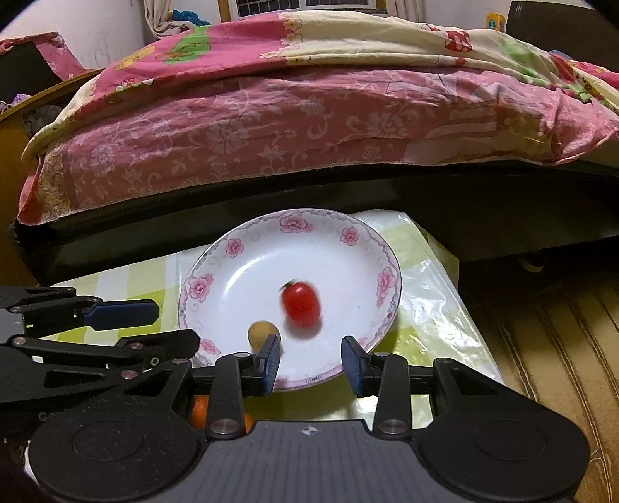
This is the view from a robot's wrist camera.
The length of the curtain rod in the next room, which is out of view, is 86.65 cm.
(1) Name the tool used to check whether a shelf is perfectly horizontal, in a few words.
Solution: A spirit level
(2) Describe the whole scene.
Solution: A black gripper reaches toward a white plate with a pink floral border, which holds a small red tomato and a small tan, roundish item. The plate sits on a green and white checked surface with a shiny clear plastic covering. Behind it is a bed-like piece of furniture with a dark base, draped in colorful pink and cream patterned fabric.
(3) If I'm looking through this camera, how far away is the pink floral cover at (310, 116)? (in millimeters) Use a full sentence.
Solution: Along the camera's viewing axis, the pink floral cover at (310, 116) is 251 mm out.
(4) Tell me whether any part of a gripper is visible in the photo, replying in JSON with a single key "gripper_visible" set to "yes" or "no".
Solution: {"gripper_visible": "yes"}
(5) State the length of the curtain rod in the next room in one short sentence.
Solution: The curtain rod in the next room is 86.65 cm long.
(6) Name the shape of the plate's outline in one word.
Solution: Round
